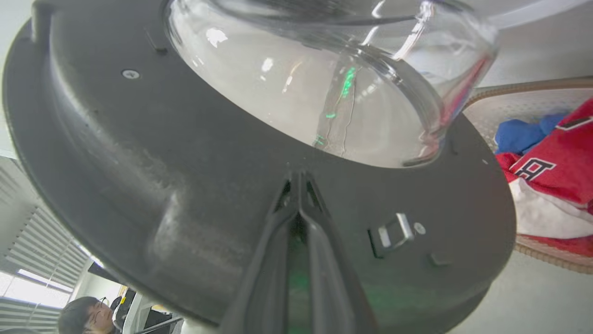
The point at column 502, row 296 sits 42.0cm from the camera.
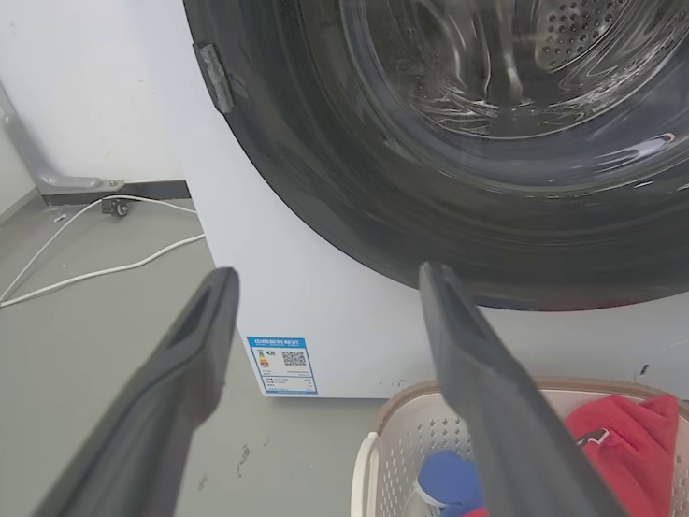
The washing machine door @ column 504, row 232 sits 36.7cm from the camera.
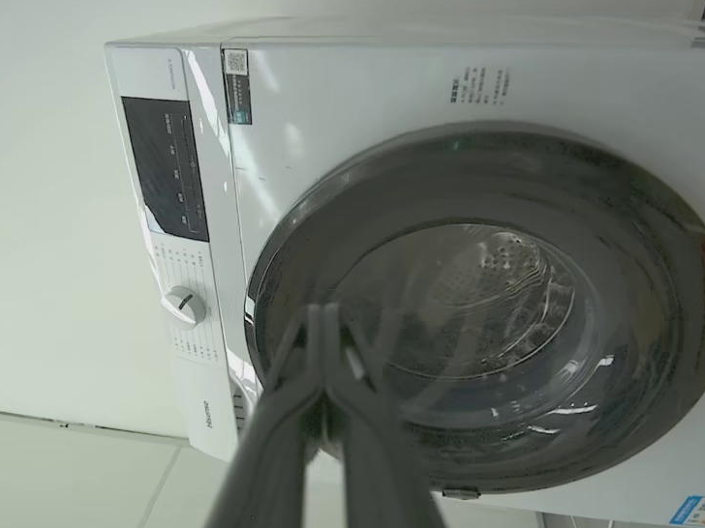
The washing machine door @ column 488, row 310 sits 58.0cm from the camera.
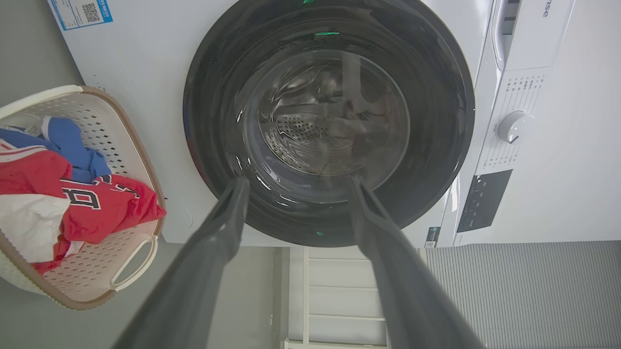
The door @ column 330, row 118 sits 48.1cm from the camera.
